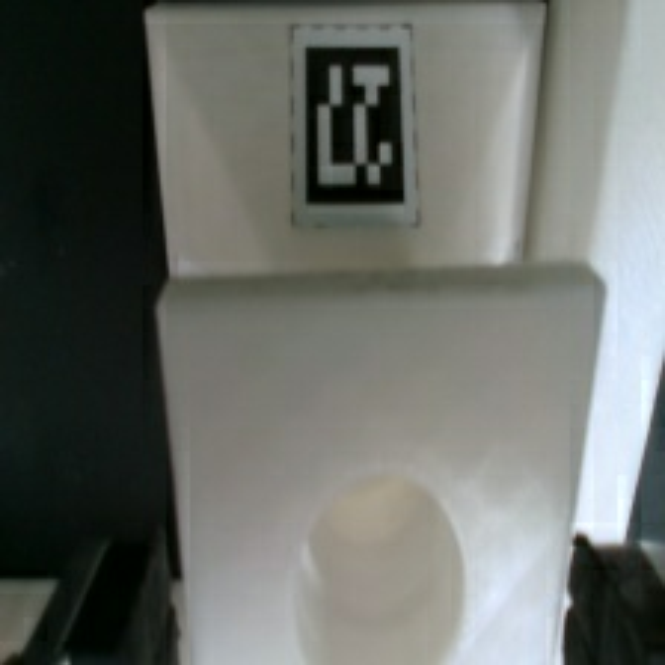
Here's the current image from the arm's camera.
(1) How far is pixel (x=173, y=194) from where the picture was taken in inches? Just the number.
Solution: 3.6
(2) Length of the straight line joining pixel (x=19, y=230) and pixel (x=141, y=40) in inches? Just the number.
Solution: 1.7
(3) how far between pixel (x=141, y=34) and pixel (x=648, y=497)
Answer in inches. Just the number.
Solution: 6.4
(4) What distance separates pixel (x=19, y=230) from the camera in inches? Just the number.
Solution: 4.6
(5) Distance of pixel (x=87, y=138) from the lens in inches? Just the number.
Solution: 4.4
